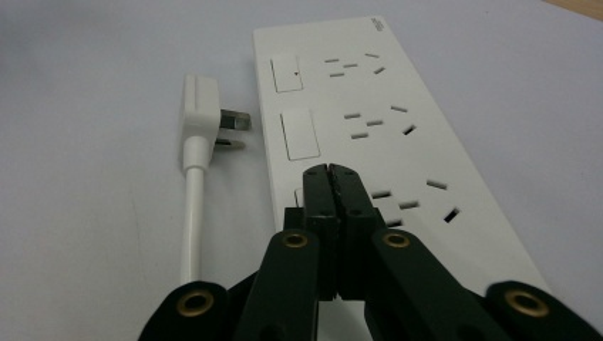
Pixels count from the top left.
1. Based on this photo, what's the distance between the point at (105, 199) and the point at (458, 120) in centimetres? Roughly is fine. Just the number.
19
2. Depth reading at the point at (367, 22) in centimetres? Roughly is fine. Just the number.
19
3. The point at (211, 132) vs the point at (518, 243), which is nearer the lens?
point at (518, 243)
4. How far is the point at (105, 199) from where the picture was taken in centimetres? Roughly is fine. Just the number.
15
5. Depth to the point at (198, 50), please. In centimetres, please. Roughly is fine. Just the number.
22
